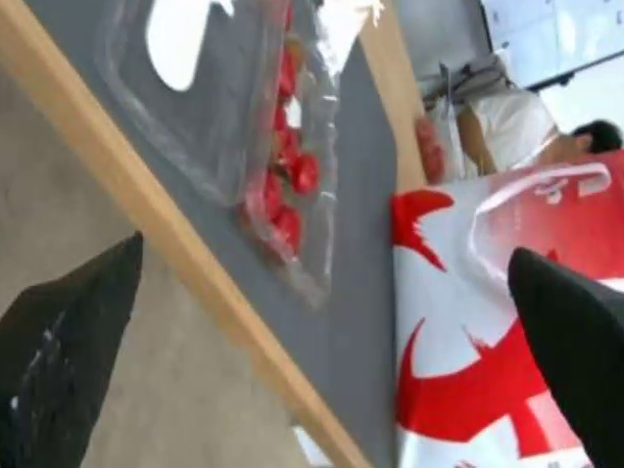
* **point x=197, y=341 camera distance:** 1454 mm
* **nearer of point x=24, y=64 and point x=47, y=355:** Point x=47, y=355
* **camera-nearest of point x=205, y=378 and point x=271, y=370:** Point x=271, y=370
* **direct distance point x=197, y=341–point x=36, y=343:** 1429 mm
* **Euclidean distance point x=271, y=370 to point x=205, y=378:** 1187 mm
